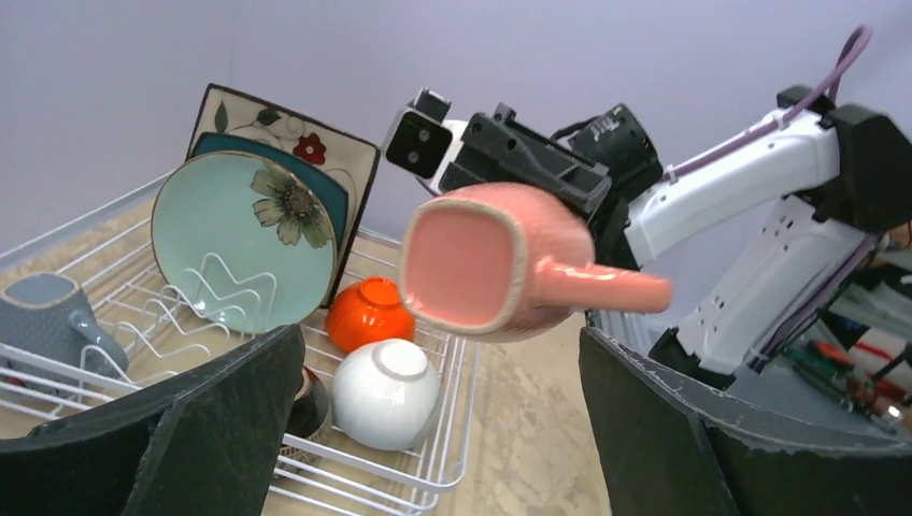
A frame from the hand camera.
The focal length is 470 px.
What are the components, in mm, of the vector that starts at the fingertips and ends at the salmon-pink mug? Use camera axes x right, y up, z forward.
(21, 20, 15)
